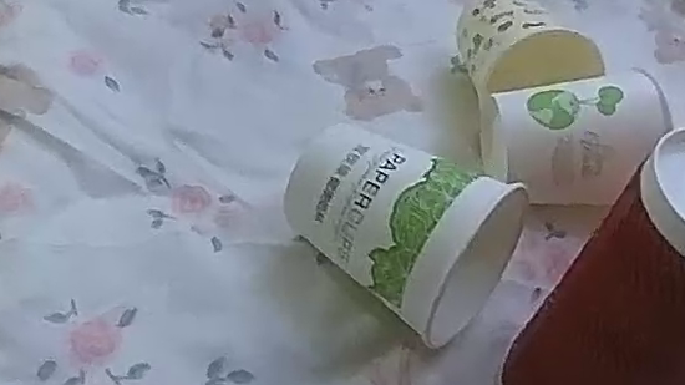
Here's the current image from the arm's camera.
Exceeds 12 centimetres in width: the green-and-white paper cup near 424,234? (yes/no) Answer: no
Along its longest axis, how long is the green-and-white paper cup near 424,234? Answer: 9.8 centimetres
